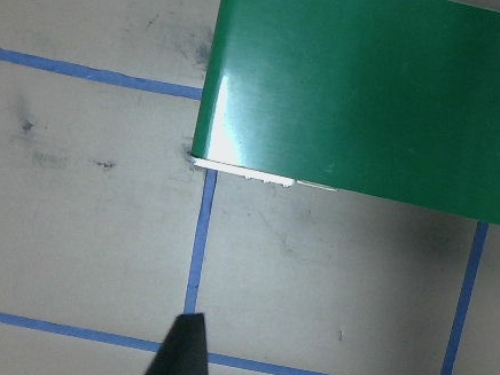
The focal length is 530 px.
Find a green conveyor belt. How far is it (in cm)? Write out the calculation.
Position in the image: (351, 84)
Edges: (436, 209), (480, 8)
Span in the image = √((480 - 436)² + (209 - 8)²) = 206 px
Real span ≈ 14.7 cm
Distance from the camera = focal length · real span / span in the image = 530 · 14.7 / 206 = 37.8 cm
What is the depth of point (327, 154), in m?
0.386
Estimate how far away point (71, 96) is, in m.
0.454
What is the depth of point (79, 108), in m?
0.455
